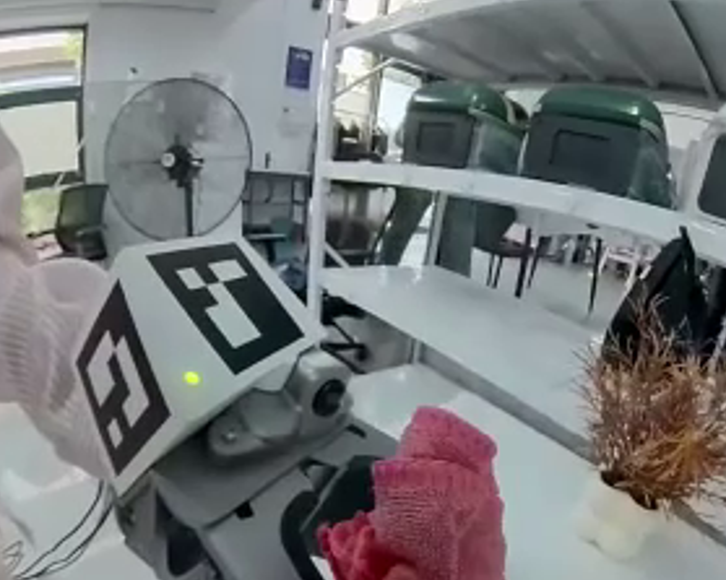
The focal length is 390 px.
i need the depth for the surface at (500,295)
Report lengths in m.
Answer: From the viewpoint of this photo, the surface at (500,295) is 1.40 m away.
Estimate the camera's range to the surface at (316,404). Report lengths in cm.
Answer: Measured from the camera, the surface at (316,404) is 15 cm away.
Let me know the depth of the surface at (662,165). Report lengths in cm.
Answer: In this image, the depth of the surface at (662,165) is roughly 71 cm.
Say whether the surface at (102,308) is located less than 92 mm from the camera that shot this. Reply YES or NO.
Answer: NO
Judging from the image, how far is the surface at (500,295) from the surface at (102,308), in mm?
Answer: The estimated distance from the surface at (102,308) to the surface at (500,295) is 1398 mm.
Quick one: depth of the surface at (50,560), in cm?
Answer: Measured from the camera, the surface at (50,560) is 28 cm away.
